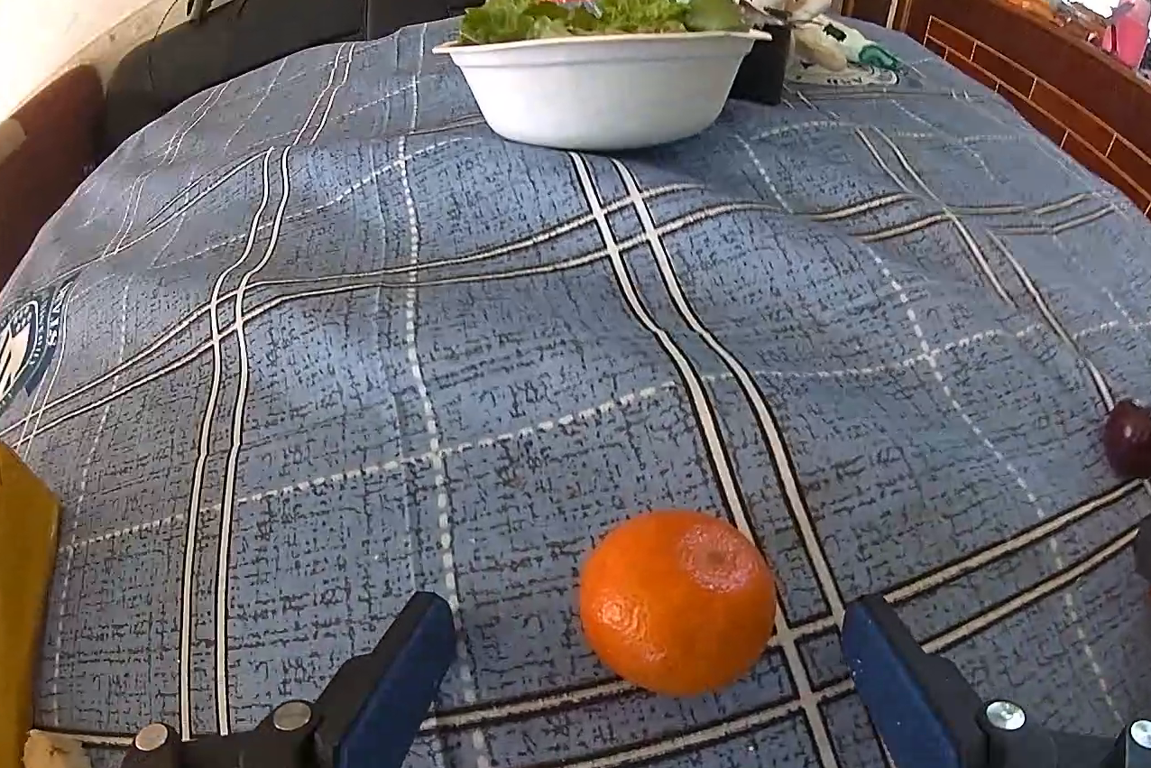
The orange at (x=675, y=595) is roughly 3.6 cm across.
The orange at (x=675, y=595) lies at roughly 9.1 cm from the camera.
